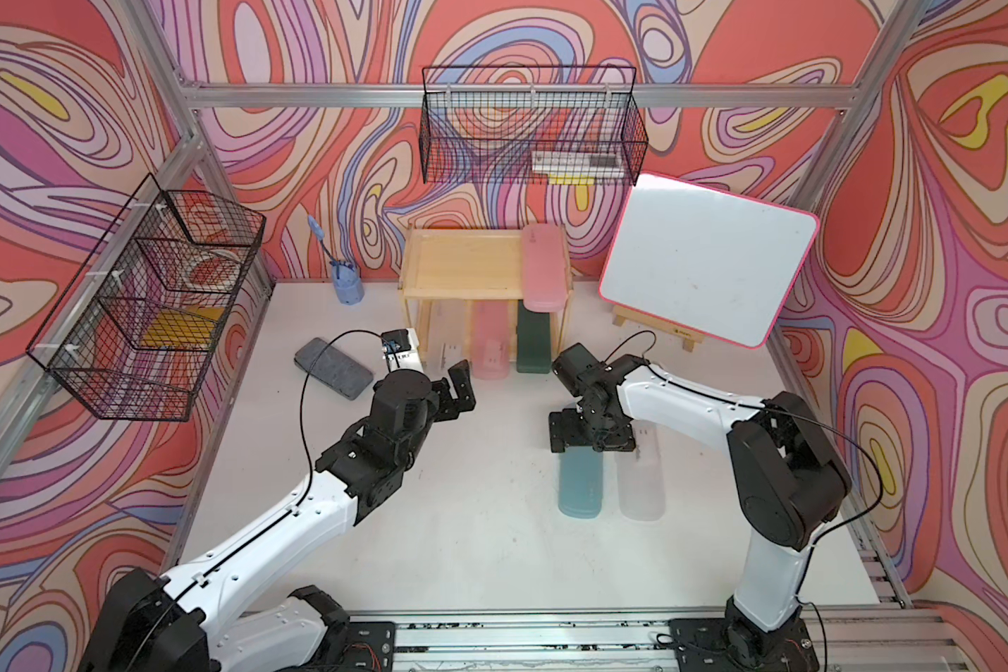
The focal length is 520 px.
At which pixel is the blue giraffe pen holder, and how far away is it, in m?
(349, 287), 1.147 m
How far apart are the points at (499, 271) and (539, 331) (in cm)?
17.5
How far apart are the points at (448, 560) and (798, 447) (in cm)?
54.8
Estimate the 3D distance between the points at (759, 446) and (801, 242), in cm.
61.9
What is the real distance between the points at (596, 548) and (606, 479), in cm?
12.0
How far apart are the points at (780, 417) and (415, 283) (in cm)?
61.2
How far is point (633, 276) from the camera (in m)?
1.082
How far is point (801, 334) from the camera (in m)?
1.114
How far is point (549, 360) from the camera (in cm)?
103.2
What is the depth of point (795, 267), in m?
0.965
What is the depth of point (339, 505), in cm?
53.2
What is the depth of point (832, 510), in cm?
52.2
